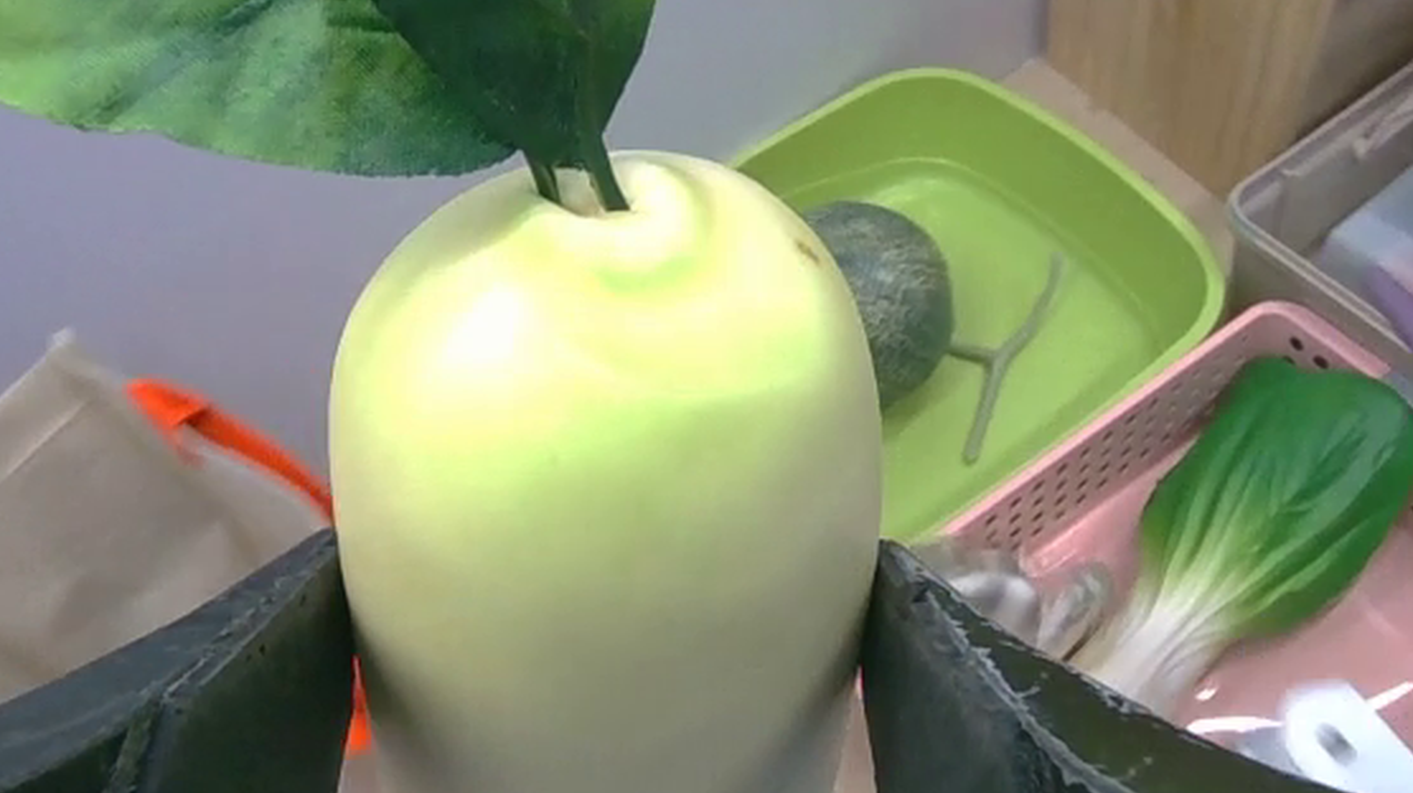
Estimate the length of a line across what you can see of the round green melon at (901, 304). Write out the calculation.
Actual size ≈ 10.1 cm
Endpoints: (860, 202), (930, 374)
Apparent size = sqrt((930 - 860)^2 + (374 - 202)^2) = 186 px
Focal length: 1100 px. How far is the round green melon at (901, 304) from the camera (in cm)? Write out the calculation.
Depth = focal length * actual size / apparent size = 1100 * 10.1 / 186 = 59.7 cm
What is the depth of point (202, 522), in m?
0.577
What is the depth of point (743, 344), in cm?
10.3
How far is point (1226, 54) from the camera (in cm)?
61.7
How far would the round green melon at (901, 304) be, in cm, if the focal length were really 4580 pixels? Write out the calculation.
Depth = focal length * actual size / apparent size = 4580 * 10.1 / 186 = 248.7 cm
